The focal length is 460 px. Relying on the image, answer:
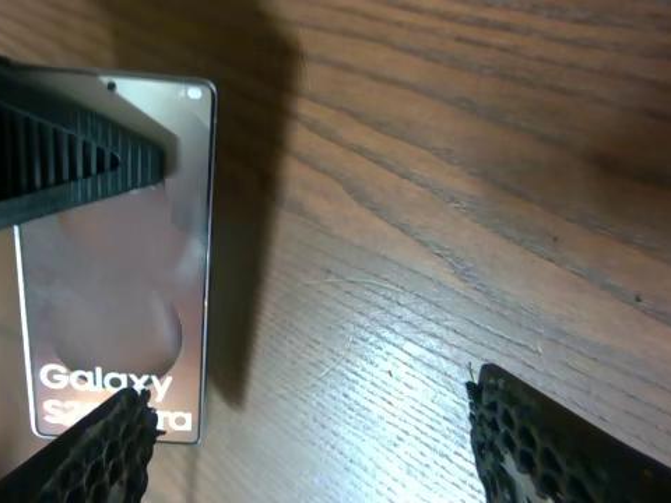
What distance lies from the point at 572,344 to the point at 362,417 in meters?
0.083

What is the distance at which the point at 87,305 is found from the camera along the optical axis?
0.581 ft

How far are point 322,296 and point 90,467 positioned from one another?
0.127 m

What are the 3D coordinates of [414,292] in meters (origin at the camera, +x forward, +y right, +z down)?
(0.171, 0.029, 0.015)

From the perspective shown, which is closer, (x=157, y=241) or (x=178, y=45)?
(x=157, y=241)

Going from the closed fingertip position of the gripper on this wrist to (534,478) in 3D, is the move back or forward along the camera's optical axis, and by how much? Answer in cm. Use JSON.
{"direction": "back", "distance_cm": 3.1}

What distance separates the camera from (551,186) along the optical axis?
0.480 ft

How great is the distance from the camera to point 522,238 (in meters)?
0.152

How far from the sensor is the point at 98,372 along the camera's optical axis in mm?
182

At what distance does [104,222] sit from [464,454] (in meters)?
0.150

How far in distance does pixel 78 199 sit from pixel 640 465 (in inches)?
6.41

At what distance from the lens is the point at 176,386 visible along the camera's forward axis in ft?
0.605

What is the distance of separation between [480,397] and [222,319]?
0.503 feet

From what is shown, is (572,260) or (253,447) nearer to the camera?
(572,260)

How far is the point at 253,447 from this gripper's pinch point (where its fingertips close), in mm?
142

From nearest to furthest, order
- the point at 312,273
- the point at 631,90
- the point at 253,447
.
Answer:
1. the point at 631,90
2. the point at 312,273
3. the point at 253,447

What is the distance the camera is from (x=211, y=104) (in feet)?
0.536

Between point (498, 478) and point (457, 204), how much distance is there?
10.3cm

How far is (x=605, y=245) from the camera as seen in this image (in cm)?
14.1

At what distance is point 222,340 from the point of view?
0.730 feet

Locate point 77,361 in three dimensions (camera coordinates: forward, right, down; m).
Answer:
(0.181, -0.108, 0.046)

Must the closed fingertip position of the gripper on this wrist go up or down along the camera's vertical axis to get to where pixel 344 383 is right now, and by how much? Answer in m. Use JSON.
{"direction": "down", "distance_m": 0.020}

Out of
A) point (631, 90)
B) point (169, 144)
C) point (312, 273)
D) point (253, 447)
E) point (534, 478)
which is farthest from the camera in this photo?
point (253, 447)

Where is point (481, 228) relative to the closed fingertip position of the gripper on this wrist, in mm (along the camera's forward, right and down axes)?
(63, 58, -42)

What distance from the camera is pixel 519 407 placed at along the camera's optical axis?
0.266 ft

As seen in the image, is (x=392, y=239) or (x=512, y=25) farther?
(x=392, y=239)

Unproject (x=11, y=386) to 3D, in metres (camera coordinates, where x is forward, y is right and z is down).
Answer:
(0.350, -0.267, 0.112)
